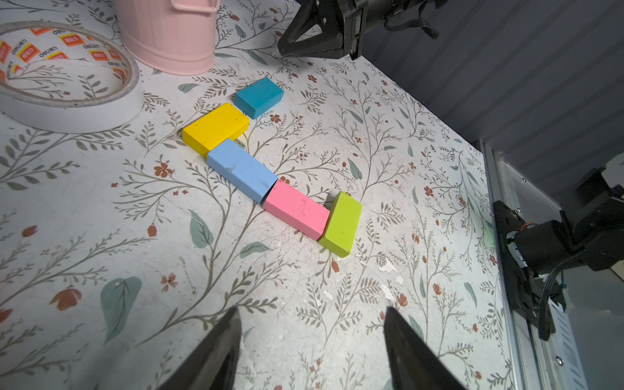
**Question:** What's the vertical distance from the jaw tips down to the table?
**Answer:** around 3.3 in

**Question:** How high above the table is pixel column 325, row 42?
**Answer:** around 3.1 in

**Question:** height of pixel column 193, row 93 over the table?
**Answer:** around 0.0 in

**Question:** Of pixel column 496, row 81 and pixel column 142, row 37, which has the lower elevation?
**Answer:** pixel column 142, row 37

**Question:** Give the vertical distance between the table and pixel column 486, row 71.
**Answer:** around 4.1 in

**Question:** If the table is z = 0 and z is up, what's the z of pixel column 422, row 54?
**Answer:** around 2.3 in

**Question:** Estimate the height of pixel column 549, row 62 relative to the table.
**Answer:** around 6.7 in

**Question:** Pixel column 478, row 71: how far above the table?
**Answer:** around 3.8 in

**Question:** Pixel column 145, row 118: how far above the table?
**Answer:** around 0.0 in

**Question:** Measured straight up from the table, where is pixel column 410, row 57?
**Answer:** around 1.6 in

